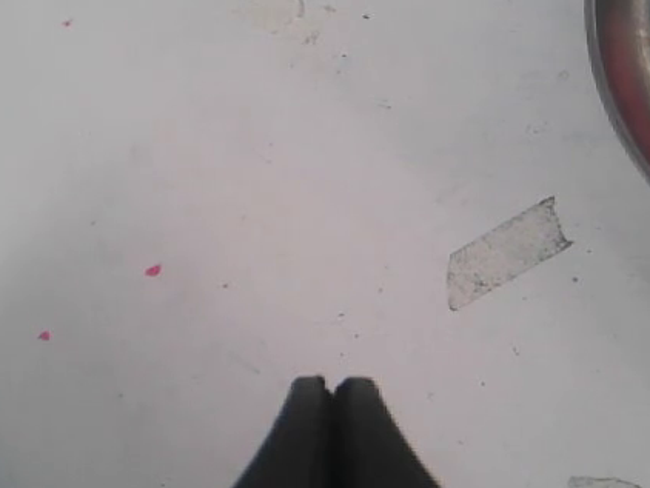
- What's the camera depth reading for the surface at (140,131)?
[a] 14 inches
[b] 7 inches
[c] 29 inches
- a
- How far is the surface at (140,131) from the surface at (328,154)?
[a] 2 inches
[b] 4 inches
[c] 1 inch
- b
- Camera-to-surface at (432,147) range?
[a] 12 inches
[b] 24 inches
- a
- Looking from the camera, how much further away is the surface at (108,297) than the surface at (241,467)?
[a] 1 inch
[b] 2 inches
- b
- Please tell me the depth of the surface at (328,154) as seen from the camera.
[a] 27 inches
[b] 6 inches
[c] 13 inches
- c
